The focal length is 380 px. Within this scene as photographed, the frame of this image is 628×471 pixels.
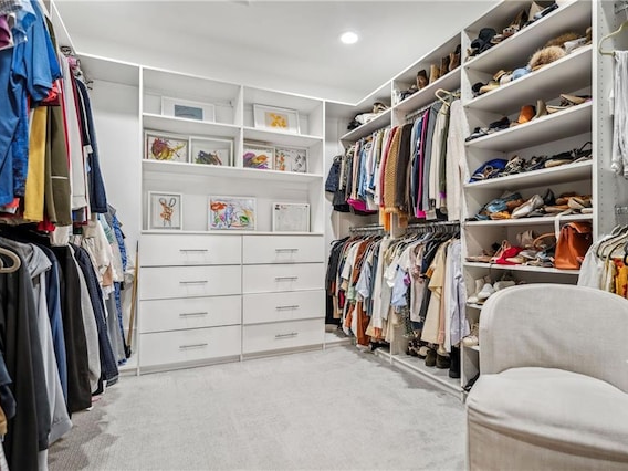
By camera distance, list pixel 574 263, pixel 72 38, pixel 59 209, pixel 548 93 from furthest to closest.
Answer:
pixel 72 38 > pixel 548 93 > pixel 574 263 > pixel 59 209

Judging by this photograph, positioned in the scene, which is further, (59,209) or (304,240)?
(304,240)

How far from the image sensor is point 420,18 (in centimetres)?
279

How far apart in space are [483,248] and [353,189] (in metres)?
1.29

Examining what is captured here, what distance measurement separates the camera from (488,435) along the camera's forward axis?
1187 millimetres

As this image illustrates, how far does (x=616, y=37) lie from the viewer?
1.70m

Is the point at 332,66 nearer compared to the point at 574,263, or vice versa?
the point at 574,263

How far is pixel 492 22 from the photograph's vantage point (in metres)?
2.31

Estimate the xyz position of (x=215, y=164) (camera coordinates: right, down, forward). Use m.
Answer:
(-0.88, -0.64, 3.45)

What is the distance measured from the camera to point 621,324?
1279mm

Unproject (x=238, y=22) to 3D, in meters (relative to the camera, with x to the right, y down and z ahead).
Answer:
(-0.57, -1.61, 2.92)

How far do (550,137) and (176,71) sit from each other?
2.98 meters

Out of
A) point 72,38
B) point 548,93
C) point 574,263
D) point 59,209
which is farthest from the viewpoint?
point 72,38

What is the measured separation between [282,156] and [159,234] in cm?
141

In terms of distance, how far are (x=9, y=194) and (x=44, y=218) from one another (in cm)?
26

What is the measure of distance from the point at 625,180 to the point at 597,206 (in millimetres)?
252

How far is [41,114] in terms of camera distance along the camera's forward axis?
4.40 feet

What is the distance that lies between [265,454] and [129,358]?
5.84 ft

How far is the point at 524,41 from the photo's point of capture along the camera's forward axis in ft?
6.81

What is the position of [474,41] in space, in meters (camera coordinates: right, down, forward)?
(1.00, -1.20, 2.32)

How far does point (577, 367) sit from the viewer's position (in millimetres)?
1376

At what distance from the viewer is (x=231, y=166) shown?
135 inches

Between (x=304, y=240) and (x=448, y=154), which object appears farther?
(x=304, y=240)
